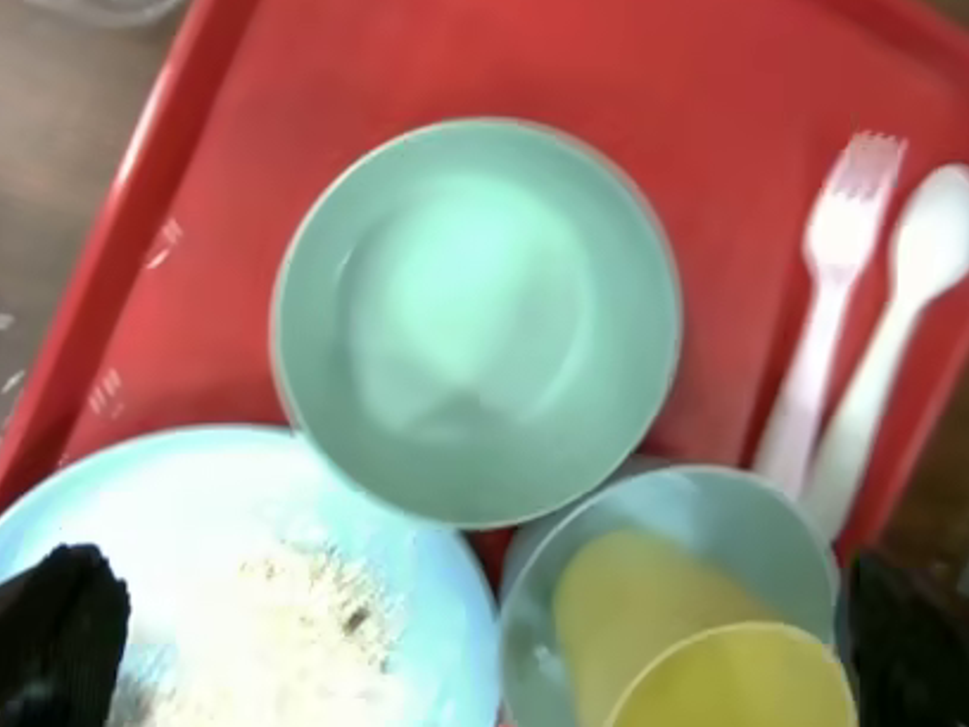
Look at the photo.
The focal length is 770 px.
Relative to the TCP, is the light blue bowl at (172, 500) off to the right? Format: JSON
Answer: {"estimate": false}
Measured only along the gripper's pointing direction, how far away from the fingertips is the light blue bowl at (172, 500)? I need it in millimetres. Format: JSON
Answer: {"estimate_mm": 130}
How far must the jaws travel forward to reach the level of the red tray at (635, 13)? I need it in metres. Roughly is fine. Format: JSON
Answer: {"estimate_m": 0.21}
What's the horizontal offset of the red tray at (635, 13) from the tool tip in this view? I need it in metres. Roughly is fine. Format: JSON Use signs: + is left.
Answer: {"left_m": -0.05}
